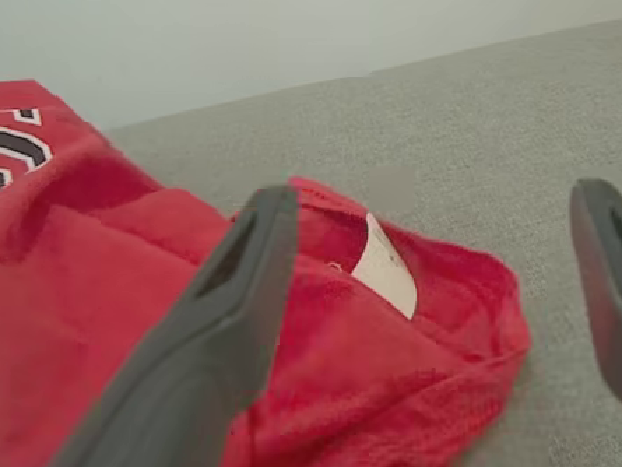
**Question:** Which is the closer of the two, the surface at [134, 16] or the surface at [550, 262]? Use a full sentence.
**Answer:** The surface at [134, 16] and the surface at [550, 262] differ in depth, and the closer of them is the surface at [550, 262].

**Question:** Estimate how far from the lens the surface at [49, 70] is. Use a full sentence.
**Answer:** In camera coordinates, the surface at [49, 70] has a depth of 659 mm.

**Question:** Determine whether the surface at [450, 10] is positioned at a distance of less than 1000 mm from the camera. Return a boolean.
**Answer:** true

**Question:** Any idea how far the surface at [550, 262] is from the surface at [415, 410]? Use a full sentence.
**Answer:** distance from the surface at [550, 262] to the surface at [415, 410] is roughly 97 mm

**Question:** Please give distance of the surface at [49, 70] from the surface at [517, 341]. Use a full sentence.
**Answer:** From the surface at [49, 70] to the surface at [517, 341] it is 553 mm.

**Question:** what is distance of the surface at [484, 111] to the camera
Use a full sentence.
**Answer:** The depth of the surface at [484, 111] is 383 mm.

